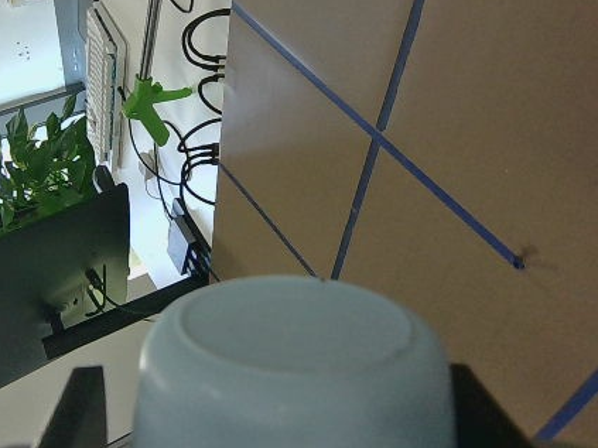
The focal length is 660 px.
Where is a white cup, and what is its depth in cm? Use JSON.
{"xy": [284, 383], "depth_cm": 11.3}
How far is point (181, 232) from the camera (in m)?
1.25
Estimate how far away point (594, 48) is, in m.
0.38
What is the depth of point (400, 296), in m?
0.62
